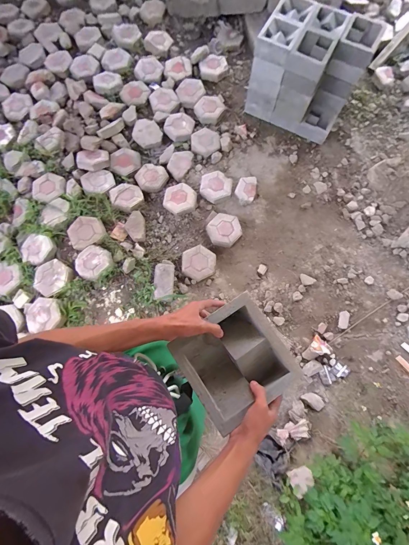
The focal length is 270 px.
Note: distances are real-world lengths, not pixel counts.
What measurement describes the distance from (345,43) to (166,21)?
139.5 centimetres

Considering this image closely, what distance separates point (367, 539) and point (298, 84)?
2074 mm

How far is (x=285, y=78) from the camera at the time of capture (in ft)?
5.056

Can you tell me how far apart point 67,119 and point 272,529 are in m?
2.520

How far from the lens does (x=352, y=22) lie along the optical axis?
55.80 inches

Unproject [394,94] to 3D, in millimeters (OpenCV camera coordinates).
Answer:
(1274, -1196, 1797)

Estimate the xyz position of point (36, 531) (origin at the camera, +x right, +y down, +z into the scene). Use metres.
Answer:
(-0.085, 0.132, 0.136)

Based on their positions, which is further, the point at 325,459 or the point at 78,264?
the point at 78,264

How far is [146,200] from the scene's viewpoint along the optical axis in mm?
1685

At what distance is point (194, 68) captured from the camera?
1.923m

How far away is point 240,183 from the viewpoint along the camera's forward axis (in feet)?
5.559

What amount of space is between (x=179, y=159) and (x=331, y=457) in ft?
5.992

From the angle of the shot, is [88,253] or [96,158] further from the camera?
[96,158]

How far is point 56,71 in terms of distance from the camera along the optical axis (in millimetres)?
1866

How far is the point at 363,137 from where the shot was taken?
5.884 feet

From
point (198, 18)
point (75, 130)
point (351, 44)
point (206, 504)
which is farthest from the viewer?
point (198, 18)

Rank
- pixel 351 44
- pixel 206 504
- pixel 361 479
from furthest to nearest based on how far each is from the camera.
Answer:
pixel 351 44 → pixel 361 479 → pixel 206 504

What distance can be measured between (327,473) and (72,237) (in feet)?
5.544

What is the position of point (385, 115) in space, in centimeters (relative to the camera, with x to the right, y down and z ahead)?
(121.1, -104.8, 179.0)

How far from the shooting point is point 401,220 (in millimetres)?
1630

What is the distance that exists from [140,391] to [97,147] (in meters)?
1.774

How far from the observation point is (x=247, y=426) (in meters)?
0.472
